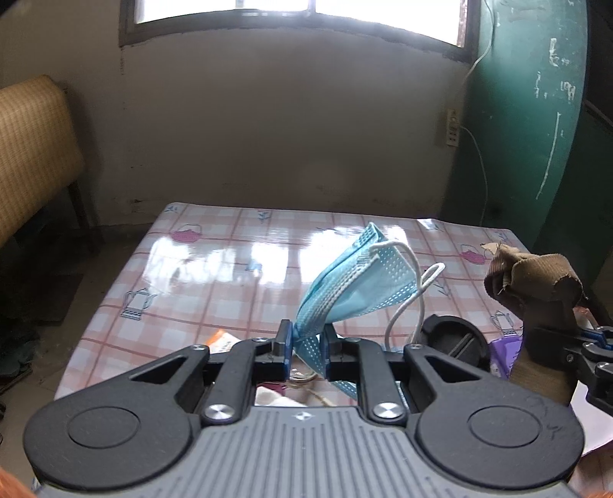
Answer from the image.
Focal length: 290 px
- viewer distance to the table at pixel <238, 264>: 0.457m
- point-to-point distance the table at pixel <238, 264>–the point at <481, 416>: 0.435m
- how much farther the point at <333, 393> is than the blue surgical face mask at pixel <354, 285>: 0.177m
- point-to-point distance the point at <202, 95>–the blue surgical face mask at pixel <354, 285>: 1.020m
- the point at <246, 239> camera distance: 0.509m
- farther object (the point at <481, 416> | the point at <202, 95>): the point at <202, 95>
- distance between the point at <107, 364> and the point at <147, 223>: 0.996m
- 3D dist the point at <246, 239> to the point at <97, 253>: 0.977m
